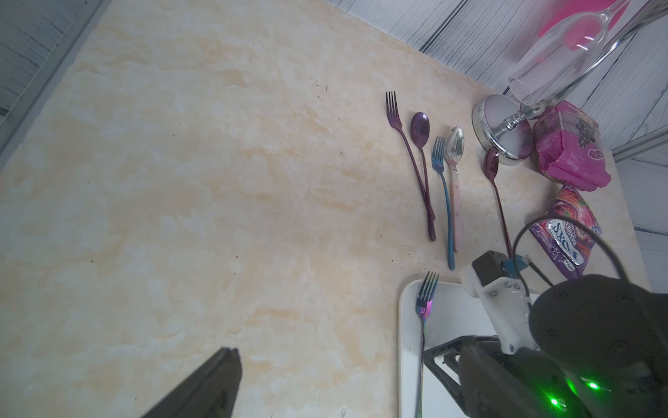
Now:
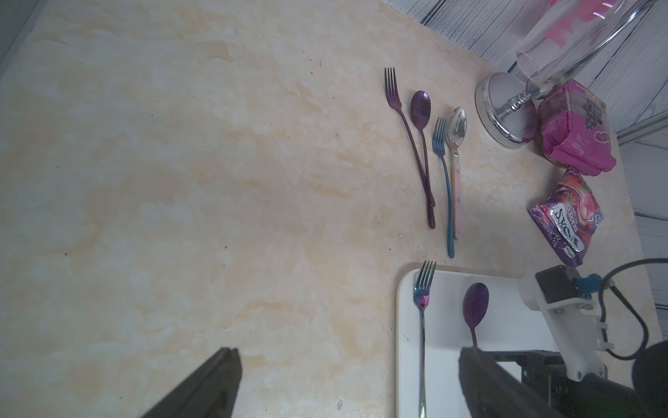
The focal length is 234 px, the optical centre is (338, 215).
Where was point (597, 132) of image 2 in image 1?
[590, 150]
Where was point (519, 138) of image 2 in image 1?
[515, 155]
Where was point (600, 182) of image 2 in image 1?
[597, 197]
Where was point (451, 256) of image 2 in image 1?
[451, 268]
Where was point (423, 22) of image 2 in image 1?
[421, 50]
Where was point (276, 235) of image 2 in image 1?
[284, 246]
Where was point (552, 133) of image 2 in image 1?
[547, 150]
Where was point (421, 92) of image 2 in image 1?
[420, 113]
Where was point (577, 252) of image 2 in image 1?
[577, 265]
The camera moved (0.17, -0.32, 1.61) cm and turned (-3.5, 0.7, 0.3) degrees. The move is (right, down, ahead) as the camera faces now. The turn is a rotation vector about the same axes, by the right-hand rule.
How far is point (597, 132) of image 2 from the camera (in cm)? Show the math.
In image 1: (590, 150)
Lens distortion: small
Corrected for the turn = (590, 150) rotated by (3.5, -0.7, -0.3) degrees = (588, 134)
Disparity in x = 588 - 597 = -9 px, too small to triangulate
Depth by eye: about 43.6 cm
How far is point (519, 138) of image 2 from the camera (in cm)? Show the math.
In image 1: (515, 155)
Lens distortion: small
Corrected for the turn = (515, 155) rotated by (3.5, -0.7, -0.3) degrees = (513, 139)
Disparity in x = 513 - 519 = -6 px, too small to triangulate
Depth by eye: about 43.2 cm
